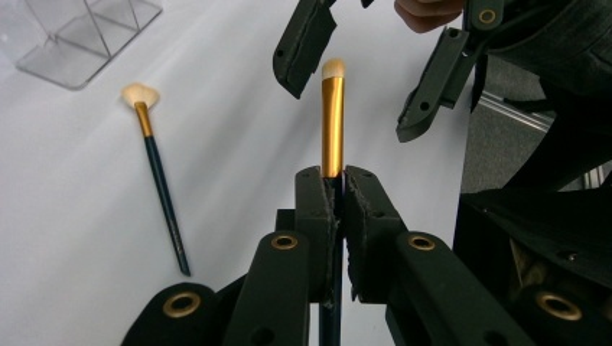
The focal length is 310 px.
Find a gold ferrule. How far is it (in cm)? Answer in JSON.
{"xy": [332, 82], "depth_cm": 9.1}
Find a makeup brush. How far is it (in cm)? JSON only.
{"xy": [140, 97], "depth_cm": 25.3}
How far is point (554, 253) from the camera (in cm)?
31.8
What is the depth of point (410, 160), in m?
0.28
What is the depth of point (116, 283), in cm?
19.2
